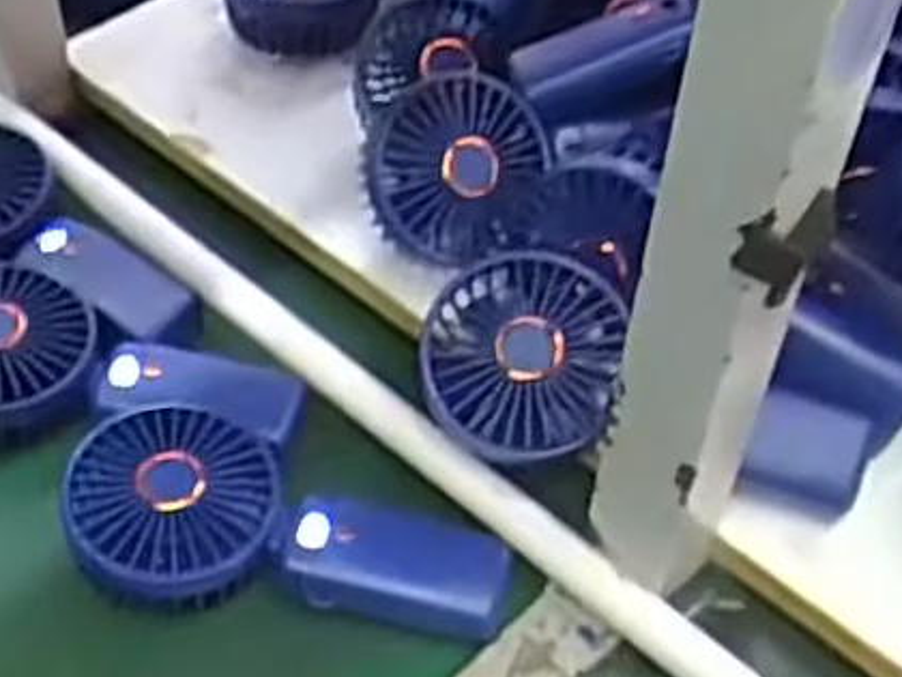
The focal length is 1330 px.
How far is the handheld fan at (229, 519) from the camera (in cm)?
55.1
